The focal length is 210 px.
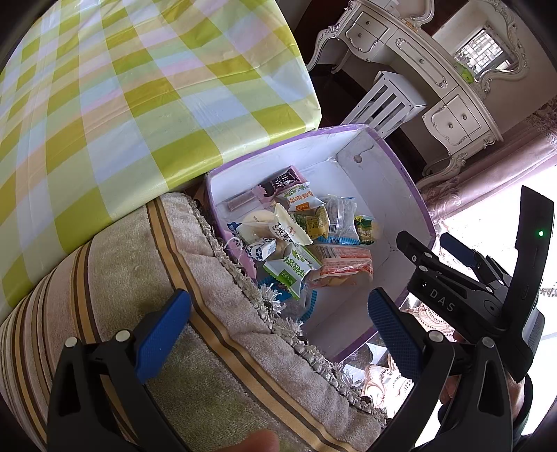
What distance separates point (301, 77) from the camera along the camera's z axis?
227 mm

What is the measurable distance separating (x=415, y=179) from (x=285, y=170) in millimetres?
1483

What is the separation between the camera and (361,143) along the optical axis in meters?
0.35

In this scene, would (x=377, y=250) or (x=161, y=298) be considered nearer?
(x=161, y=298)

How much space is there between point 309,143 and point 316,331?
275mm

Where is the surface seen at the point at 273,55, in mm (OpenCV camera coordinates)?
(-8, -236, 217)

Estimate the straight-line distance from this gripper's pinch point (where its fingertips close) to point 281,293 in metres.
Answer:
0.13

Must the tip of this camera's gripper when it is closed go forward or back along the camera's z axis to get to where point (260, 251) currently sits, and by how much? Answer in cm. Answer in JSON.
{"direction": "forward", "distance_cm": 10.0}

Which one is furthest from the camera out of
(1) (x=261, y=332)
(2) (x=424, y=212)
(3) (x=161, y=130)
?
(2) (x=424, y=212)

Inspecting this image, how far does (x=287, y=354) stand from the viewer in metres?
0.10

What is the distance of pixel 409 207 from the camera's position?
34.2cm

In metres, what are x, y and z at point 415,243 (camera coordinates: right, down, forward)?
(0.116, 0.011, 0.156)

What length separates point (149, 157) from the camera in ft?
0.51

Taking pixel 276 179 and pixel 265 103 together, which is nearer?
pixel 265 103

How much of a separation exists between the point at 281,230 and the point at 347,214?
0.12 meters

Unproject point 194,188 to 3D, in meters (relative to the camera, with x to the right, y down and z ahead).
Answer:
(-0.090, -0.045, 0.212)

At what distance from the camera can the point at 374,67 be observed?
3.881ft

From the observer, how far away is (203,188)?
201 millimetres

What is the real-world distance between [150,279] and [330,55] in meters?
1.87

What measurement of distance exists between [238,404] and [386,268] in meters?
0.36

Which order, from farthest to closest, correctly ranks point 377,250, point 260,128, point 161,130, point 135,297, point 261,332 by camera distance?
point 377,250 → point 260,128 → point 161,130 → point 261,332 → point 135,297

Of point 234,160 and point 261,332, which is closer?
point 261,332

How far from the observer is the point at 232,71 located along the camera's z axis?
0.714 ft

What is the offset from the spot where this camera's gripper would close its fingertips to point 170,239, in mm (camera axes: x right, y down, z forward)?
(-74, -29, 2)

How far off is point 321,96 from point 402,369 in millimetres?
1574

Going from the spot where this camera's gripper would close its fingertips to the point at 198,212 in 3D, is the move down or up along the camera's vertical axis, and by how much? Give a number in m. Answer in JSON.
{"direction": "up", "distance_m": 0.052}

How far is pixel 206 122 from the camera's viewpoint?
0.18 meters
